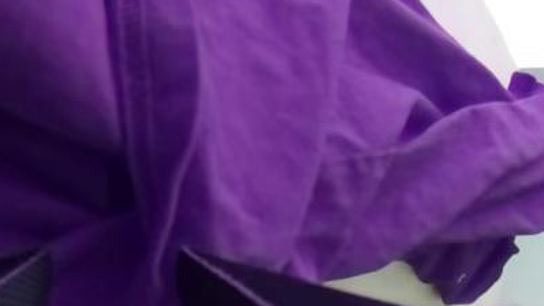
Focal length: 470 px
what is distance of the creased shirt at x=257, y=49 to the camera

roughly 16.6 cm

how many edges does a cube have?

12

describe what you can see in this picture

a crumpled piece of fabric fills most of the view, purple with deep folds and some stitched seams. behind it on the right there's a pale, whitish surface. dark pointed shapes, probably the gripper's fingers, poke in along the bottom edge.

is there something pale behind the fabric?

yes, on the right side

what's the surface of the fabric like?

wrinkled, with folds and seams

